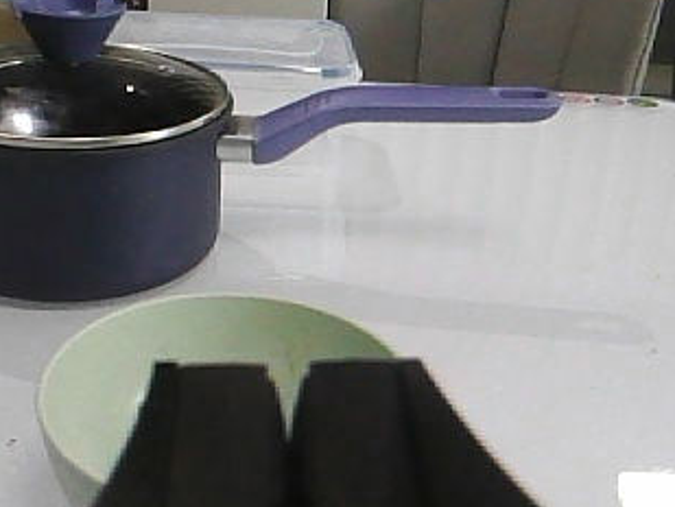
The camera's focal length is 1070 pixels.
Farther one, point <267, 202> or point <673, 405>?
point <267, 202>
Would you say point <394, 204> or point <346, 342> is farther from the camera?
point <394, 204>
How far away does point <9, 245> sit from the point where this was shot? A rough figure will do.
about 53 cm
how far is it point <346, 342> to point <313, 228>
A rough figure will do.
about 23 cm
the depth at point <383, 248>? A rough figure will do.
about 64 cm
